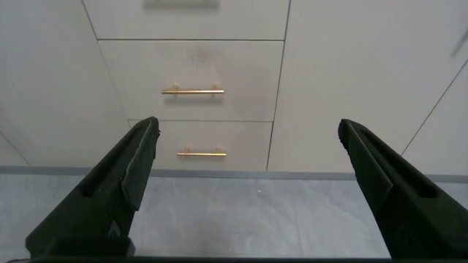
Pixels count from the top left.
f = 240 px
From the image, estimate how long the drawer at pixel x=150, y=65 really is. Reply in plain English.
Lengthwise, the drawer at pixel x=150, y=65 comes in at around 15.9 in.
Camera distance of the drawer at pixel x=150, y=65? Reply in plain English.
From where the picture was taken, the drawer at pixel x=150, y=65 is about 21.9 in away.
